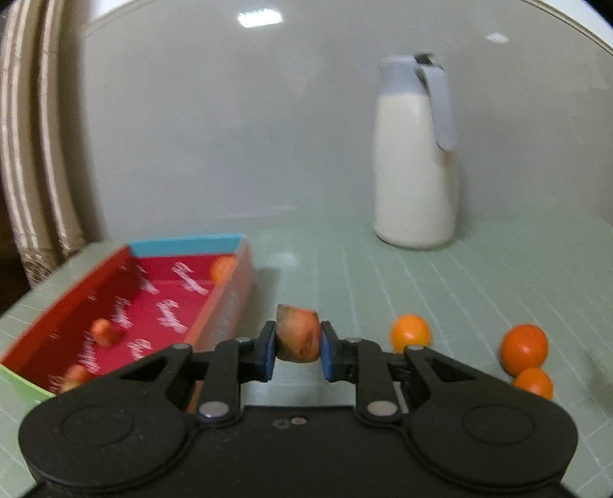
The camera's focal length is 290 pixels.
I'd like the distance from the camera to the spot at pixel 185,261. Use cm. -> 32.1 centimeters
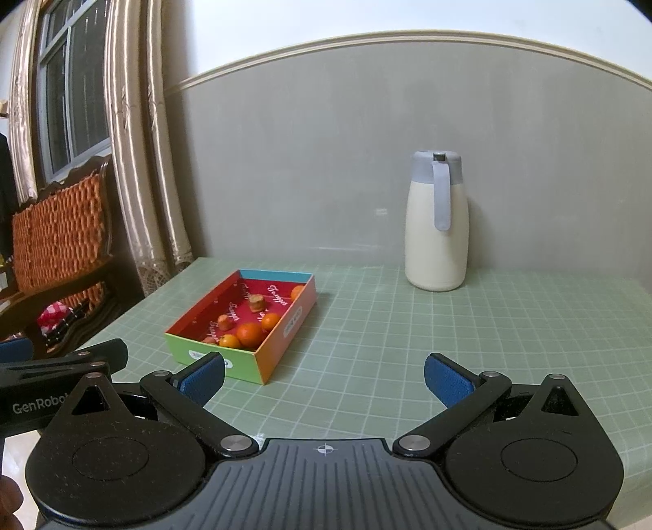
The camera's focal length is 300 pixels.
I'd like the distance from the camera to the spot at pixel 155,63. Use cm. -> 59.4 centimeters
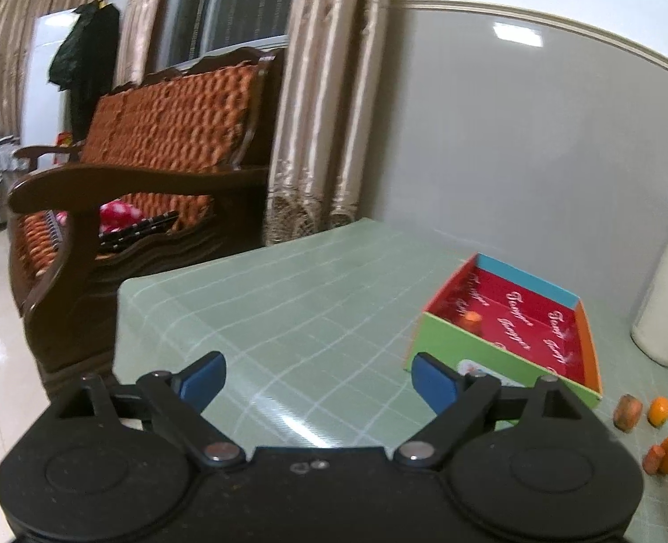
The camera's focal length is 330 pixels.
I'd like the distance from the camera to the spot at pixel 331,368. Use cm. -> 25.6 centimeters
